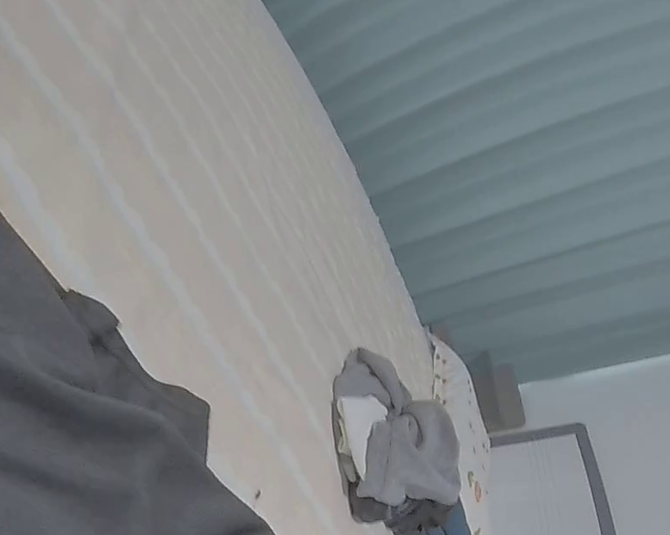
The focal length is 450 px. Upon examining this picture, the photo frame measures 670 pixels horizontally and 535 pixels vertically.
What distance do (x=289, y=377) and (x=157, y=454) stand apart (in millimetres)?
244

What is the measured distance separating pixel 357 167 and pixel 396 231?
261mm

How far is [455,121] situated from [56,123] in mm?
1431

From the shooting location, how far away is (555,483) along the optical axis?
1.327 metres

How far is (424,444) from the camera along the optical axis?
52.9 cm

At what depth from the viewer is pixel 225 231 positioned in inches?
16.82

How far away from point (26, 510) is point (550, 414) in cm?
184.9

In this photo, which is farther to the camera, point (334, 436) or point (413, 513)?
point (413, 513)

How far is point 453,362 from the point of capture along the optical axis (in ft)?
4.707

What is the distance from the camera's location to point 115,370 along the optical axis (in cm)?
21.2

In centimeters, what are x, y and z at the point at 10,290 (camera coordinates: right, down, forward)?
(-14.0, 0.2, 16.6)

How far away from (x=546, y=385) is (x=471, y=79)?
1.142 metres

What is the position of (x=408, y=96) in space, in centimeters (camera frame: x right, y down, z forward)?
(24.8, -54.0, 151.2)

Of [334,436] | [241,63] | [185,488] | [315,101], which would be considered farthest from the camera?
[315,101]

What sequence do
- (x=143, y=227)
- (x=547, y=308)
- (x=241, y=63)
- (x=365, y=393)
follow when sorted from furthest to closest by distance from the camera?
1. (x=547, y=308)
2. (x=241, y=63)
3. (x=365, y=393)
4. (x=143, y=227)

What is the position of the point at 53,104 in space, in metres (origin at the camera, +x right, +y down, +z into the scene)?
(-0.176, -0.124, 0.270)

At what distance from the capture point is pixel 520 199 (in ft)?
5.255

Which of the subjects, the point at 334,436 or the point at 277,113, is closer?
the point at 334,436

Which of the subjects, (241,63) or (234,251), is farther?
(241,63)

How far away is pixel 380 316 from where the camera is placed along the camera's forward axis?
94.4cm

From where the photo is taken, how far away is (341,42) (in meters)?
1.463

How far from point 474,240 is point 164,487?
5.273 feet

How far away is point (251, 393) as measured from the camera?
365 millimetres
